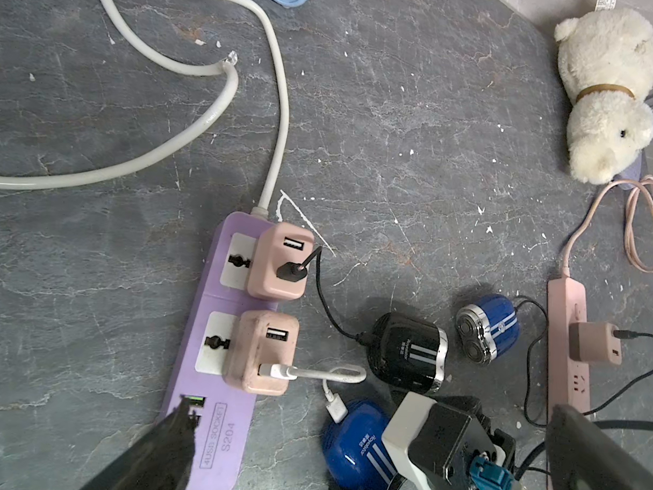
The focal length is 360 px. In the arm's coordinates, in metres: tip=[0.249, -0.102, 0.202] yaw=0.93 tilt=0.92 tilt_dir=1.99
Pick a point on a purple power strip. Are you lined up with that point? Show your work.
Purple power strip: at (223, 301)
Where the gripper would land if lowered vertically: (253, 390)
Offset right in the image ≈ -0.011 m
Offset up in the image ≈ 0.047 m
Image right, in the arm's axes = (cos(yaw), sin(yaw)) = (cos(0.93), sin(0.93)) = (0.598, 0.802)
Image up, in the arm's axes = (-sin(yaw), cos(yaw)) = (-0.802, 0.598)
Move = offset right × image right + offset up × image up = -0.011 × (0.598, 0.802) + 0.047 × (-0.802, 0.598) = (-0.044, 0.019) m
New position = tip + move = (0.249, -0.102) + (-0.044, 0.019) = (0.205, -0.083) m
Length of the move = √((-0.044)² + 0.019²) = 0.048 m
Lined up (within 0.02 m)? 0.048 ≥ 0.02, so no
